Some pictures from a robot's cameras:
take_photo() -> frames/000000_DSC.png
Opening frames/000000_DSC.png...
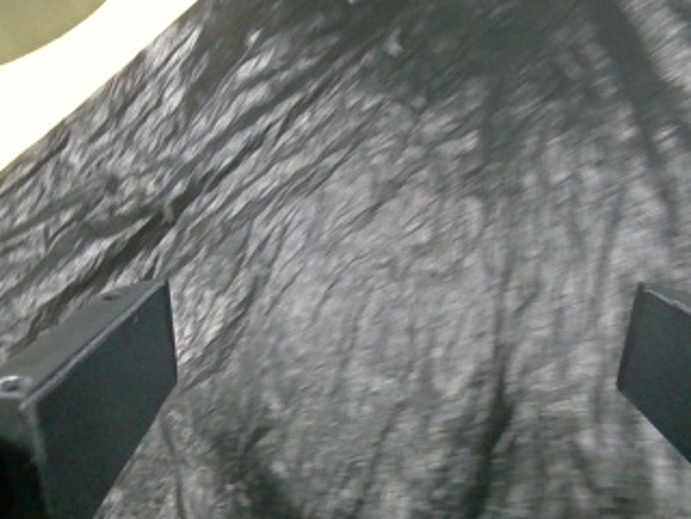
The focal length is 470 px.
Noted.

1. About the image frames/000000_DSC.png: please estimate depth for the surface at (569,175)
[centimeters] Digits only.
17.4
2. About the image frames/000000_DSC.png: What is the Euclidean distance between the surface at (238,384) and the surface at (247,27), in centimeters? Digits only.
15.2
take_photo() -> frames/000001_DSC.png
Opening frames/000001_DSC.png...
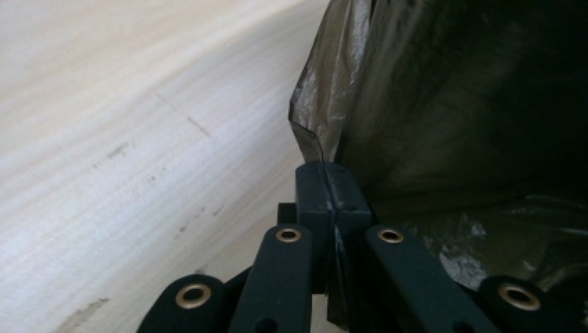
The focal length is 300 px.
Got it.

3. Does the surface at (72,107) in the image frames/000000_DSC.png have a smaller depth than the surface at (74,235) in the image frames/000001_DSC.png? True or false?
False
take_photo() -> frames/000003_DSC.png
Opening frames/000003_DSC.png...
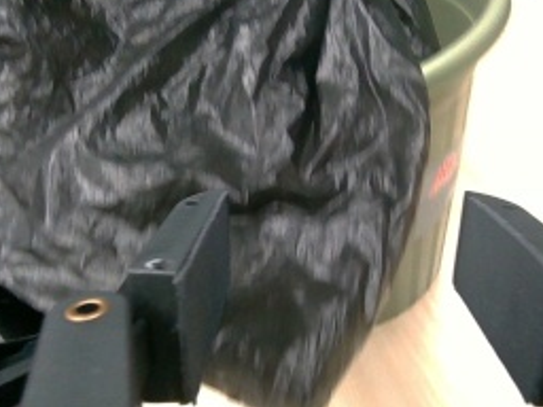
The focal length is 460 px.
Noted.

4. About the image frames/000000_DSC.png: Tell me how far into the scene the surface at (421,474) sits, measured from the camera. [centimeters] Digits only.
13.4
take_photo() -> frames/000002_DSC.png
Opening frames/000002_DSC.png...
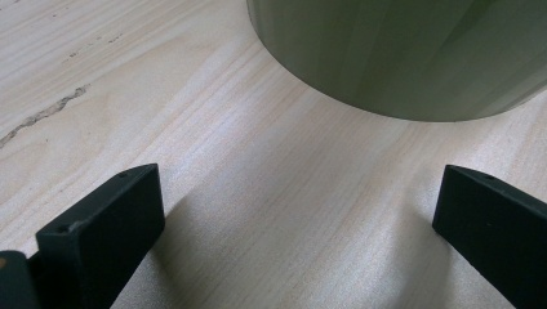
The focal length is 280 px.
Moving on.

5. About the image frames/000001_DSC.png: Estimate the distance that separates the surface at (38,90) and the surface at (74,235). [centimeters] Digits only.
9.4
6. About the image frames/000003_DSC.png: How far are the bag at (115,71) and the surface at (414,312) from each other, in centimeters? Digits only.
24.0
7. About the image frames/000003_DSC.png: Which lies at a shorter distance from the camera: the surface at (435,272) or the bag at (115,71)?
bag at (115,71)
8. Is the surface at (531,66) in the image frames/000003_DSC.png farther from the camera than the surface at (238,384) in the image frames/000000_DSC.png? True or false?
True
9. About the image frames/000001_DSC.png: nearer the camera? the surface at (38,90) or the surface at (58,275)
surface at (58,275)
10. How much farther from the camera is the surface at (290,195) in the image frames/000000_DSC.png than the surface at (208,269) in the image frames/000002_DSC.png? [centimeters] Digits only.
7.4
